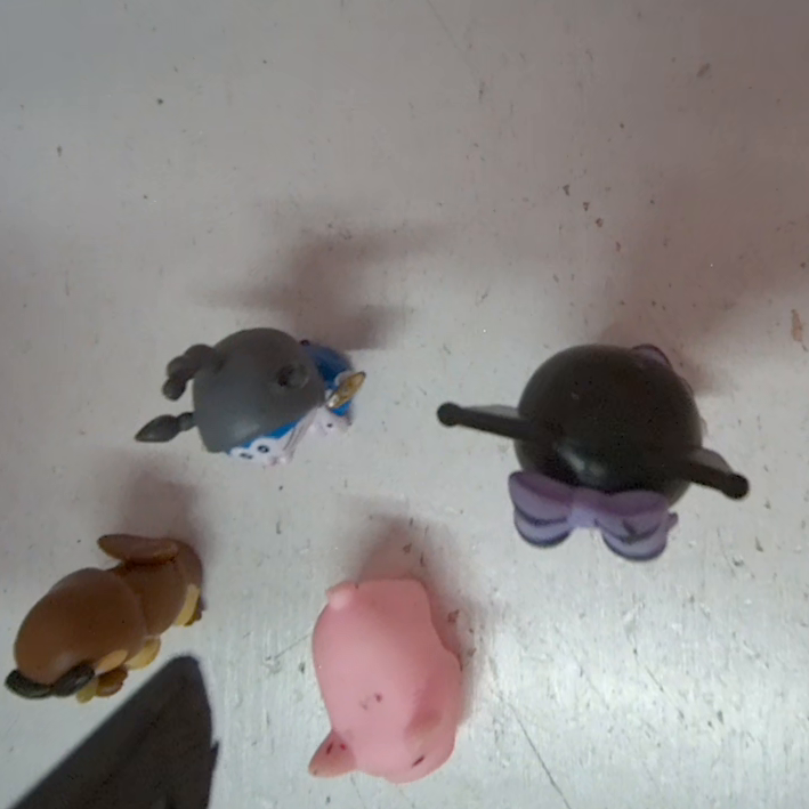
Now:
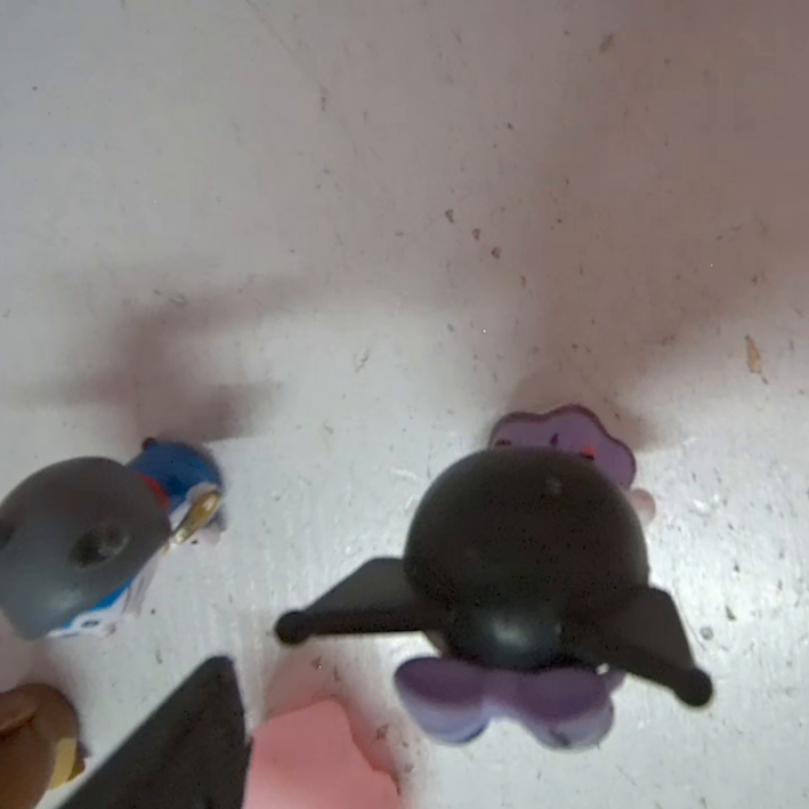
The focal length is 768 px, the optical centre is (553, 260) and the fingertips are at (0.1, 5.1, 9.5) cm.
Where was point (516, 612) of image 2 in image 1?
[605, 445]
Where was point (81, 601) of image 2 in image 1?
[259, 429]
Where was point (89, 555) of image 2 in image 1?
[284, 381]
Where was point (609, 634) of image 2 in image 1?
[676, 460]
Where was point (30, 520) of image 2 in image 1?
[235, 358]
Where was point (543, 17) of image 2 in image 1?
[657, 47]
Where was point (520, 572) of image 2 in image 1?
[611, 416]
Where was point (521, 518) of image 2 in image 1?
[613, 382]
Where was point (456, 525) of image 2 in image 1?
[564, 377]
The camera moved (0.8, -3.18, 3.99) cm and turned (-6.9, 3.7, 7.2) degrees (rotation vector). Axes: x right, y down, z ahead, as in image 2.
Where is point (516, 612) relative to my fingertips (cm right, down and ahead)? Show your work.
Same point in image 1: (605, 445)
Lens distortion: small
Without the rotation = (605, 445) rotated by (6.9, -3.7, -7.2) degrees = (571, 345)
Shift in y = 345 - 612 = -267 px
Pixels from centre = 345 - 260 = 85 px
Depth = (focal length * move down - pixels from centre * move ahead) / shift = (768 * (-3.18) - 85 * 3.99) / (-267) = (-2442.24 - 339.15) / (-267) = -2781.39 / (-267) = 10.4 cm
Right of the camera ≈ -0.5 cm
Down from the camera ≈ 4.4 cm
From the fingertips = (right, down, depth) - fingertips = (-0.5, 4.4, 10.4) - (0.1, 5.1, 9.5) = (-0.6, -0.7, 0.9) cm
Between the fingers? maybe
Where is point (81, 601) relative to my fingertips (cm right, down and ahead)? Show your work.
Same point in image 1: (259, 429)
Lens distortion: small
Without the rotation = (259, 429) rotated by (6.9, -3.7, -7.2) degrees = (226, 376)
Shift in y = 376 - 601 = -225 px
Pixels from centre = 376 - 260 = 116 px
Depth = (focal length * move down - pixels from centre * move ahead) / shift = (768 * (-3.18) - 116 * 3.99) / (-225) = (-2442.24 - 462.84) / (-225) = -2905.08 / (-225) = 12.9 cm
Right of the camera ≈ -7.9 cm
Down from the camera ≈ 5.3 cm
From the fingertips = (right, down, depth) - fingertips = (-7.9, 5.3, 12.9) - (0.1, 5.1, 9.5) = (-8.0, 0.2, 3.4) cm
Between the fingers? no
